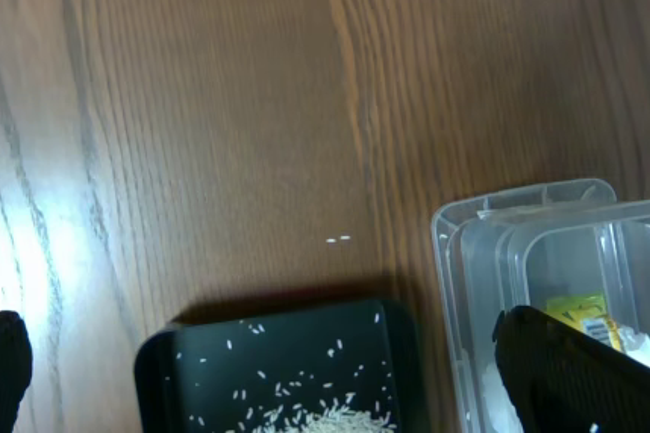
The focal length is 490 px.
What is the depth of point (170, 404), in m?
0.357
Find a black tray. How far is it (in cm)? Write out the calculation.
Pixel: (284, 342)
Edges: (135, 366), (418, 366)
Apparent size = 418 - 135 = 283 px
Actual size: about 20.8 cm
Depth = focal length * actual size / apparent size = 490 * 20.8 / 283 = 36.0 cm
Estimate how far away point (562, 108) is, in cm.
37.4
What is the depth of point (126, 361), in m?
0.359
